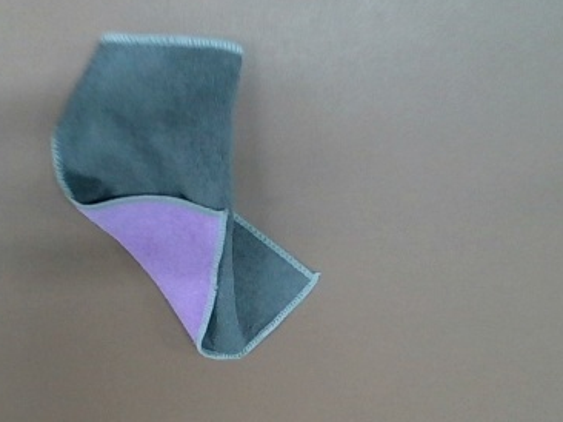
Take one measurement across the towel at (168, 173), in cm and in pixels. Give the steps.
Physical size ≈ 25.2 cm
Edge pixels: (122, 36), (231, 358)
Size in pixels = √((231 - 122)² + (358 - 36)²) = 340 px
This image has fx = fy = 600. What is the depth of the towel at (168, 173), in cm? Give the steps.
Distance = focal length × physical size / size in pixels = 600 × 25.2 / 340 = 44.5 cm
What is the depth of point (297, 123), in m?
0.417
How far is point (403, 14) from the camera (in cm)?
39.2
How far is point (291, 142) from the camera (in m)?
0.422
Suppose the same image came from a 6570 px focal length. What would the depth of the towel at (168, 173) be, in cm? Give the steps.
Distance = focal length × physical size / size in pixels = 6570 × 25.2 / 340 = 487.0 cm
